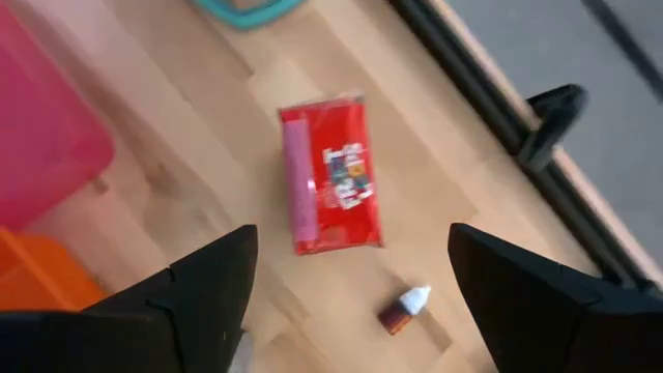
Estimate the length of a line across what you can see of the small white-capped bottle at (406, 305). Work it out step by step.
Real size ≈ 4.9 cm
Opposite edges: (383, 326), (429, 286)
Size in pixels = √((429 - 383)² + (326 - 286)²) = 61 px
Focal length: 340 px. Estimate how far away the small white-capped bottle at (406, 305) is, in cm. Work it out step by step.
Distance from the camera = focal length × real size / size in pixels = 340 × 4.9 / 61 = 27.3 cm
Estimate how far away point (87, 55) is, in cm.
26.3
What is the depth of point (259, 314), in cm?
26.7
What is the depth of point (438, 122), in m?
0.287
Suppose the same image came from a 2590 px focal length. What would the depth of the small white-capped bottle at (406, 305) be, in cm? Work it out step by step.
Distance from the camera = focal length × real size / size in pixels = 2590 × 4.9 / 61 = 208.0 cm
